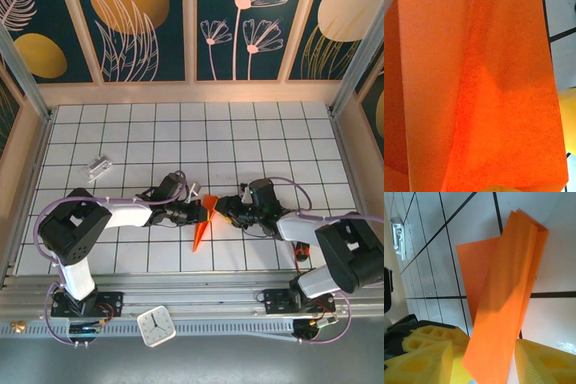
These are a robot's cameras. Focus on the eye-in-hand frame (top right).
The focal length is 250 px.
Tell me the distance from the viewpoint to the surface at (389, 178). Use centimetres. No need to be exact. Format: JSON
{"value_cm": 10}
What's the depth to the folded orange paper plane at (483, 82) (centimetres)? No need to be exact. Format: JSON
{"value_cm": 12}
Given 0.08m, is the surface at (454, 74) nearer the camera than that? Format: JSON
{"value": false}
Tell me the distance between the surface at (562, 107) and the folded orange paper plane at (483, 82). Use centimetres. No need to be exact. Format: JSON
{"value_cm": 4}
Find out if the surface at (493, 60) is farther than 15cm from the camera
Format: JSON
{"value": false}
